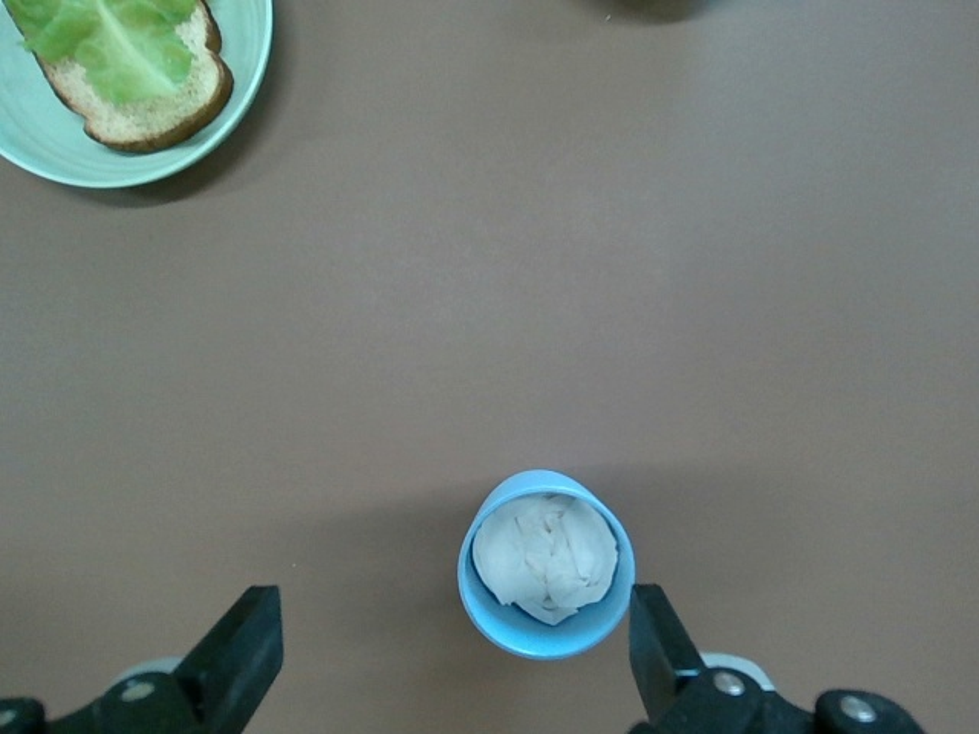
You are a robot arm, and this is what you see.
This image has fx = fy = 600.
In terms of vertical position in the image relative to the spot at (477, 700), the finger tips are further up.
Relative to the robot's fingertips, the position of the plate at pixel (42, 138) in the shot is higher.
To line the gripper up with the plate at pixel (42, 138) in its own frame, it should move 10 inches to the left and 7 inches up.
